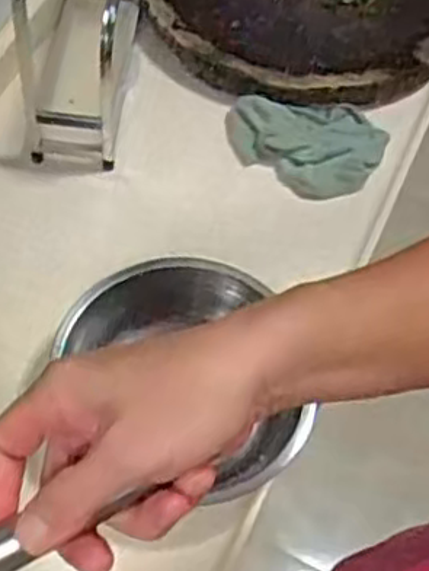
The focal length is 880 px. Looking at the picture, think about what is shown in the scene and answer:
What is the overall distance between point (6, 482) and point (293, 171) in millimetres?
531

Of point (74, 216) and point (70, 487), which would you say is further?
point (74, 216)

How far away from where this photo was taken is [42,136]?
0.830 metres

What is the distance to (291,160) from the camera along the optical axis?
851mm

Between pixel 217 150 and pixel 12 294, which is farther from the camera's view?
pixel 217 150

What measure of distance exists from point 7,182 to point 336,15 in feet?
1.312

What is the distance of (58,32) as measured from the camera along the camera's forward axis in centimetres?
95.5

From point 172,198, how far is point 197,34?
0.606 ft

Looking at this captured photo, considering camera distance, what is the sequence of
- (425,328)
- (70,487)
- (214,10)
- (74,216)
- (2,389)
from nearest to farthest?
(70,487), (425,328), (2,389), (74,216), (214,10)

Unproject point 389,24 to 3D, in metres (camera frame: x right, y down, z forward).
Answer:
(0.187, -0.281, 0.956)

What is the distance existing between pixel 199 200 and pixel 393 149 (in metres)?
0.196

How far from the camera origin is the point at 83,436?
0.372 meters

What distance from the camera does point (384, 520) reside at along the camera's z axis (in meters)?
1.516

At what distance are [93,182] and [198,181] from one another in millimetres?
101

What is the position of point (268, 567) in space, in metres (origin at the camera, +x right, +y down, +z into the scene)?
(0.089, 0.474, 1.513)

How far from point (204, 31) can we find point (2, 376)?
17.17 inches

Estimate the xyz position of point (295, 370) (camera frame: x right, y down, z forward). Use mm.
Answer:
(35, 37, 389)

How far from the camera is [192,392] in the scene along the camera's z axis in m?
0.367

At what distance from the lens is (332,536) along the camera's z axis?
4.991 feet

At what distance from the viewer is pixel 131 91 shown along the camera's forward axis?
88.4cm

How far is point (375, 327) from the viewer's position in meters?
0.405

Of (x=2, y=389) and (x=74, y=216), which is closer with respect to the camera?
(x=2, y=389)

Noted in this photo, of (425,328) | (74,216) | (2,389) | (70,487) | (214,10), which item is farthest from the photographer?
(214,10)
